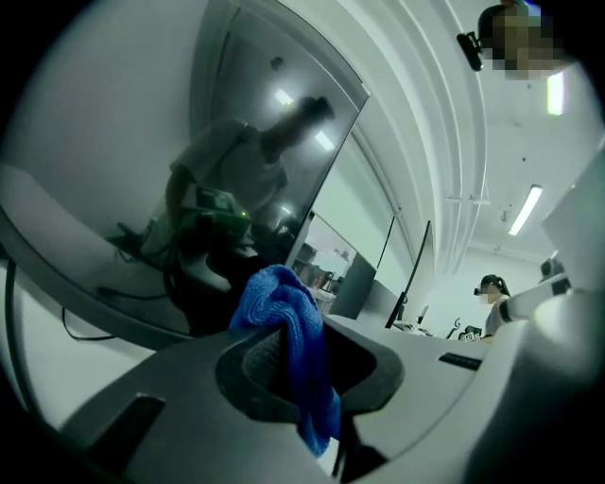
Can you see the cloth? yes
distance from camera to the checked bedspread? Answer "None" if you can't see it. None
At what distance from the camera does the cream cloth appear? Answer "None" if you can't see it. None
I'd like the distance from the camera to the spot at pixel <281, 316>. 8 cm
